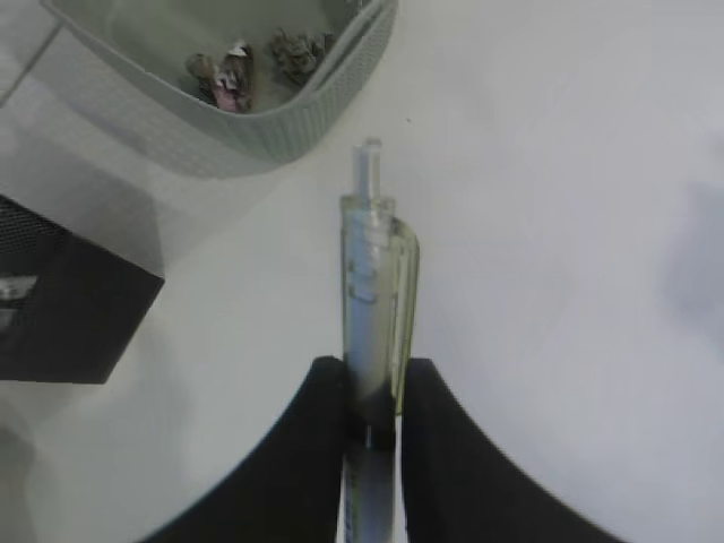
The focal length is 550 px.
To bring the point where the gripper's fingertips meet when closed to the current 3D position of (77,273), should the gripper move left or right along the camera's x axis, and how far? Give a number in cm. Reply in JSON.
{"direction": "left", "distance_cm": 13.4}

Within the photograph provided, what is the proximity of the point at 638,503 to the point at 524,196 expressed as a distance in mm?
187

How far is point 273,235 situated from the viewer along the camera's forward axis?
13.84 inches

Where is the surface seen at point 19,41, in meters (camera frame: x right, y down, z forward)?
(-0.238, -0.147, 0.390)

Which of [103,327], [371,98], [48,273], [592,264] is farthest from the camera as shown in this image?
[371,98]

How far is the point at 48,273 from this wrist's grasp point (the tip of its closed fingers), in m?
0.184

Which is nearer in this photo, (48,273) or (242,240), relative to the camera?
(48,273)

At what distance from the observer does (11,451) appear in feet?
1.064

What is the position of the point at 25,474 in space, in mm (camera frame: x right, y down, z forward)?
(-193, 127, 321)

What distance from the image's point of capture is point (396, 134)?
366mm

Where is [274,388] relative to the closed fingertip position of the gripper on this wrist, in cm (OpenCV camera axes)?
(-5.4, 4.8, 20.8)

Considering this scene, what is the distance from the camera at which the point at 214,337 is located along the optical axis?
0.337 meters

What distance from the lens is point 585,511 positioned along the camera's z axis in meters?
0.311

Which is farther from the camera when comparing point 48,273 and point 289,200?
point 289,200

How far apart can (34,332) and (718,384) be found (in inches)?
14.32

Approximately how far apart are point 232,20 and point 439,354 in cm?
26.8

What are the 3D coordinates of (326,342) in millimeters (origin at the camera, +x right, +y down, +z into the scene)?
(-22, 53, 334)

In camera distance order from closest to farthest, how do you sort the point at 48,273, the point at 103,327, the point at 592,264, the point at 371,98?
the point at 48,273, the point at 103,327, the point at 592,264, the point at 371,98

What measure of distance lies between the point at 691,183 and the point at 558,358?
142 mm

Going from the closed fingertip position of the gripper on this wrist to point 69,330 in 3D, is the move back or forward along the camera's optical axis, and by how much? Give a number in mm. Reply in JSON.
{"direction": "forward", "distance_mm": 156}

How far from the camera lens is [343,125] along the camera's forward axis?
1.211ft

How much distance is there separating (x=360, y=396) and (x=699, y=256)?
1.024ft

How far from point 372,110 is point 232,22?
120mm

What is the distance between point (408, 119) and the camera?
1.208 ft

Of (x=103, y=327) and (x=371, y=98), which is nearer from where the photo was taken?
(x=103, y=327)

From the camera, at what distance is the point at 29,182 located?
36.6 centimetres

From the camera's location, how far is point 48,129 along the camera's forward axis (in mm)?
374
